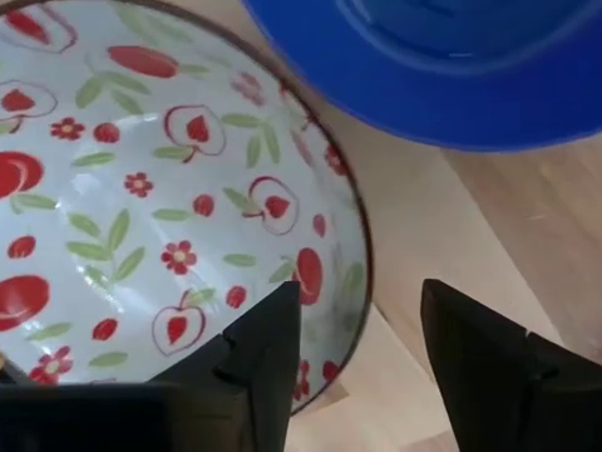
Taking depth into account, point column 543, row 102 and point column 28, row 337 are 155 mm apart.
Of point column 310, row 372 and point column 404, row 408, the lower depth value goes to point column 310, row 372.
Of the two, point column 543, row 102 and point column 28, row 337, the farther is point column 28, row 337.
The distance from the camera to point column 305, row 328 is 109 mm.
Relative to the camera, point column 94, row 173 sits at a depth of 123 mm.
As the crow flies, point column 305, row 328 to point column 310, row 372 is 12 mm.
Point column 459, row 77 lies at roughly 118 mm from the camera.
